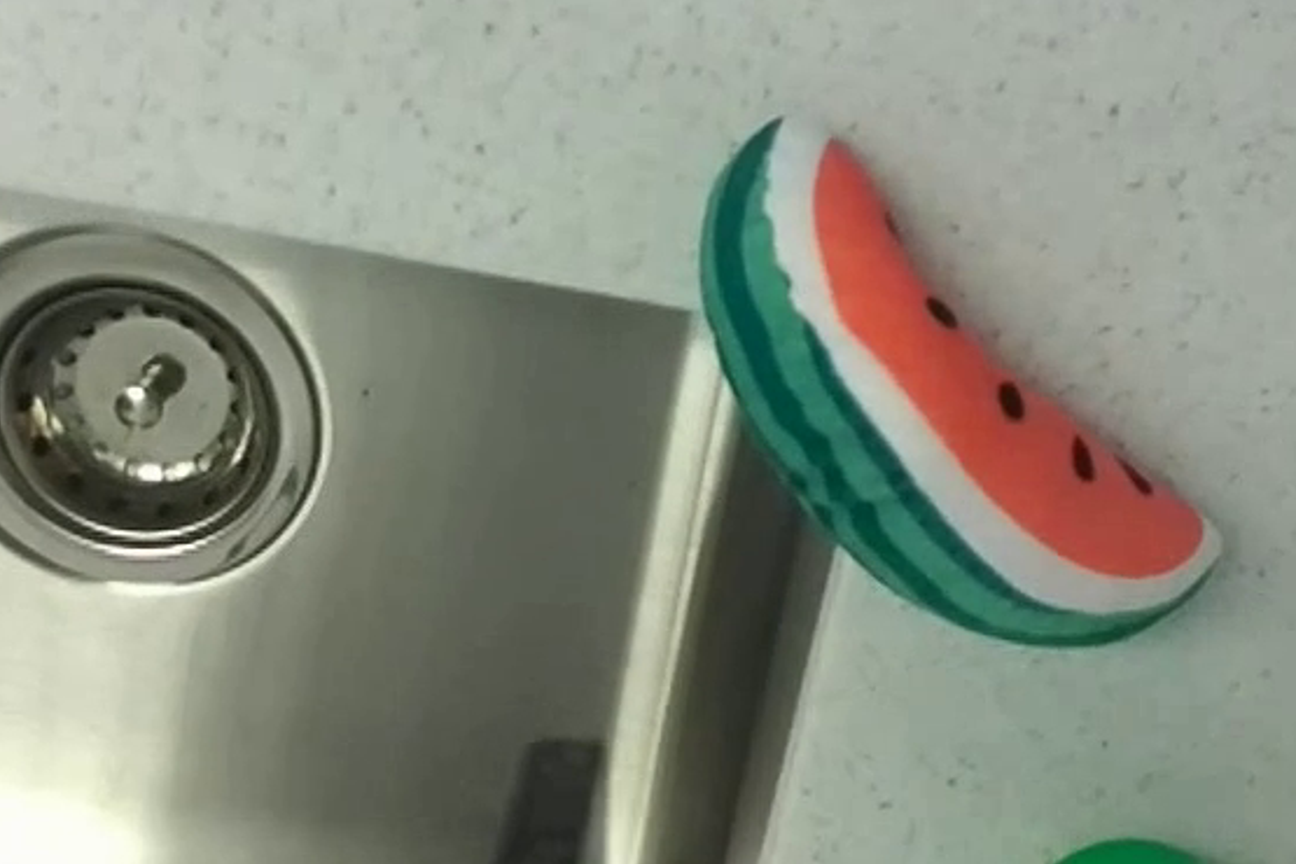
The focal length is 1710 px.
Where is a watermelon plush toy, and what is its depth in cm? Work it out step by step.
Pixel: (1016, 531)
Endpoints: (710, 210), (1124, 635)
Apparent size = √((1124 - 710)² + (635 - 210)²) = 593 px
True size ≈ 12.0 cm
Distance from the camera = focal length · true size / apparent size = 1710 · 12.0 / 593 = 34.6 cm
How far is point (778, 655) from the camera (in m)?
0.43
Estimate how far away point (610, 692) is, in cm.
56.4
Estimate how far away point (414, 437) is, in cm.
53.7
